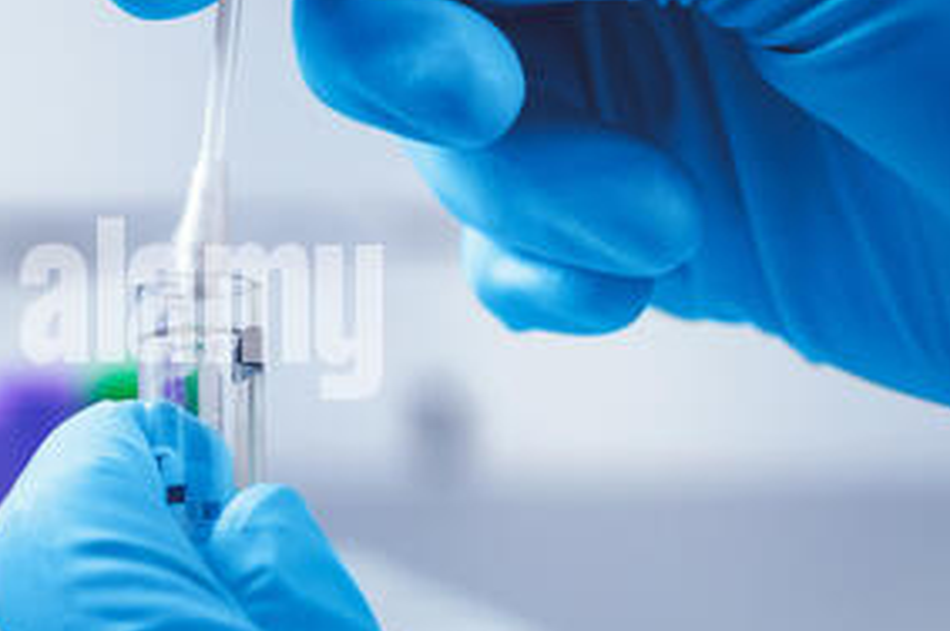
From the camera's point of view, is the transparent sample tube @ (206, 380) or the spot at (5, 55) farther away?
Probably the spot at (5, 55).
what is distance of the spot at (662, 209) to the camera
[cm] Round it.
That's 24 cm.
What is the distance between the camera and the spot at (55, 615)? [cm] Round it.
Maybe 20 cm.
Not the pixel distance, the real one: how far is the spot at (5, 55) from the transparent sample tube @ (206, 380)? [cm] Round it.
Approximately 35 cm.
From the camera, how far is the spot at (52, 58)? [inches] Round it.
That's 22 in.
